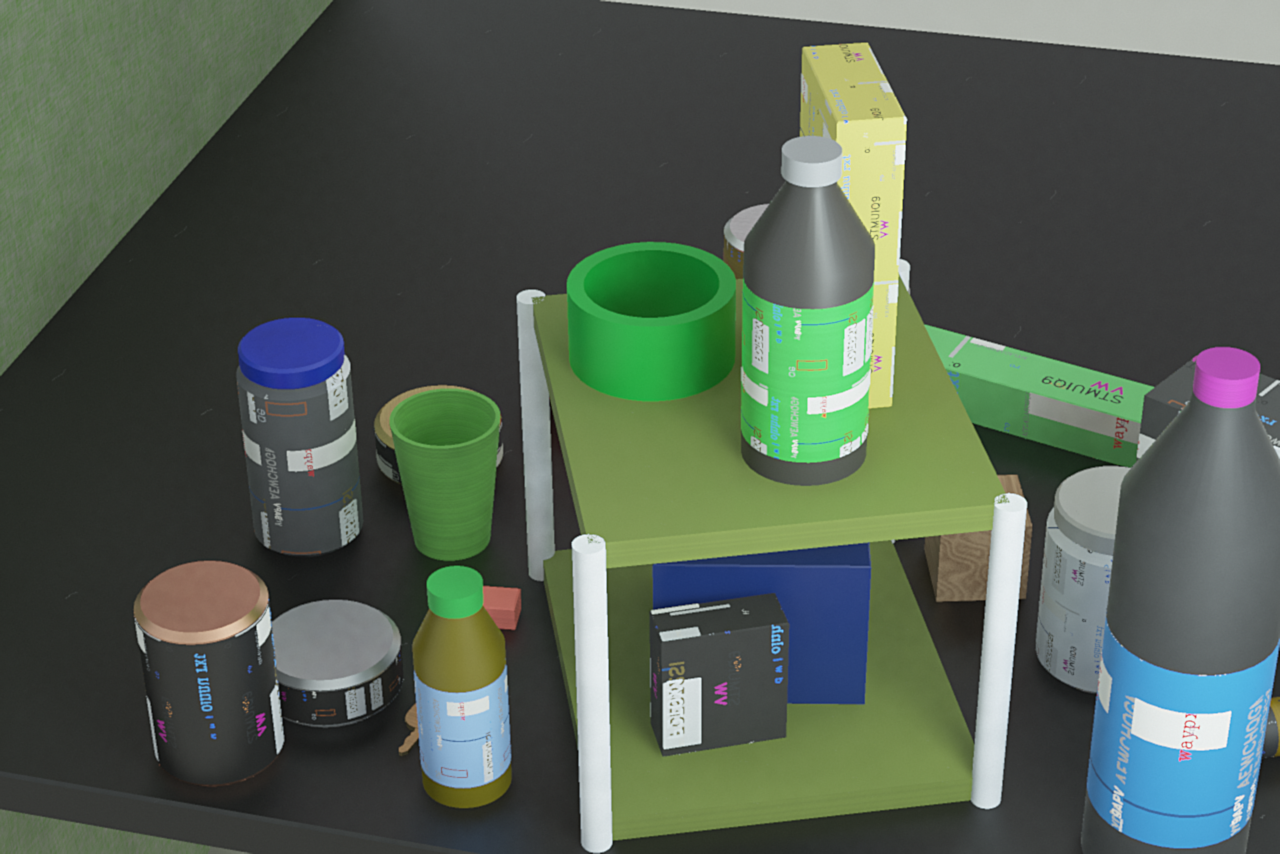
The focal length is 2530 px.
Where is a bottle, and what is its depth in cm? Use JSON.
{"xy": [807, 325], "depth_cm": 127.0}
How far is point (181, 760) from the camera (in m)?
1.423
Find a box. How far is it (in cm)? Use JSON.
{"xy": [718, 674], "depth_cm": 140.2}
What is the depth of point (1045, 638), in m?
1.497
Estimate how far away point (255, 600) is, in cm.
139.8
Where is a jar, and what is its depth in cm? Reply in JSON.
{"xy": [299, 437], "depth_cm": 156.2}
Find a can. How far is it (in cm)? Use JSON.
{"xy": [336, 662], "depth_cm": 147.1}
